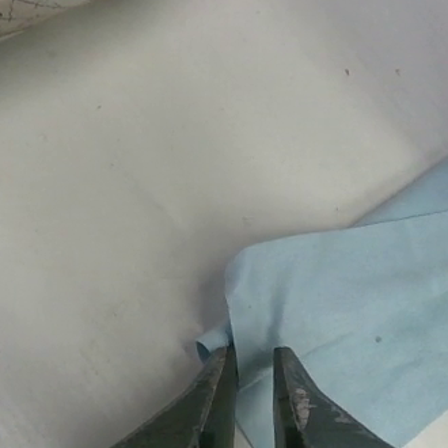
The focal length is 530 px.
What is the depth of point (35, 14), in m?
0.131
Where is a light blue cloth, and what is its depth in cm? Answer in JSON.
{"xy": [402, 308], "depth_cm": 17.2}
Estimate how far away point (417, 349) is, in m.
0.172
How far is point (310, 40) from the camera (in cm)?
19.0
